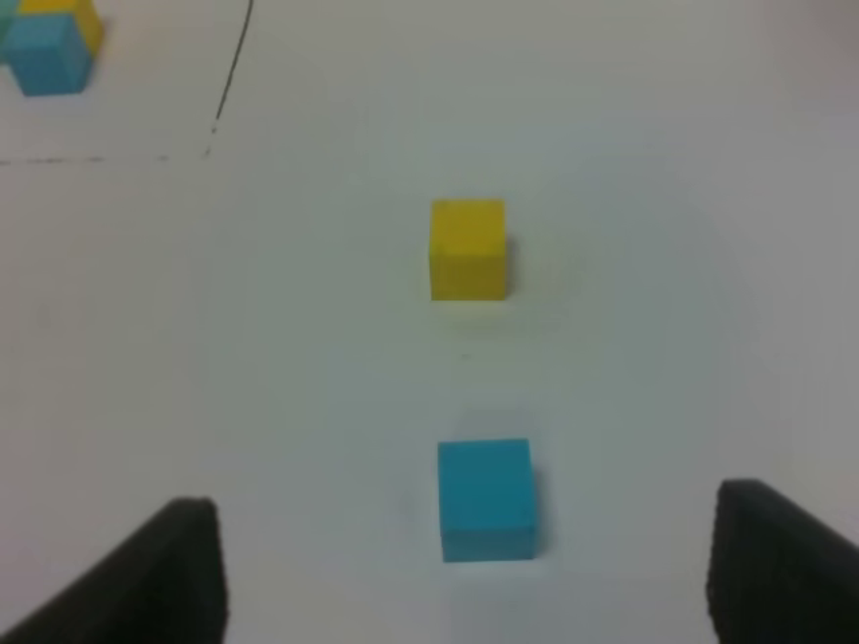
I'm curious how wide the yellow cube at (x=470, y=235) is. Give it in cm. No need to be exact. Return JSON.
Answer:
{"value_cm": 4}
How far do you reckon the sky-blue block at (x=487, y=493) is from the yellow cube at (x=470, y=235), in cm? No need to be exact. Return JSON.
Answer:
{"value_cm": 15}
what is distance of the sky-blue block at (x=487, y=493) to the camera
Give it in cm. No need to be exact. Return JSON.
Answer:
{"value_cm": 34}
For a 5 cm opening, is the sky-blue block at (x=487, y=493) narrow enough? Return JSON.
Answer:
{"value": true}
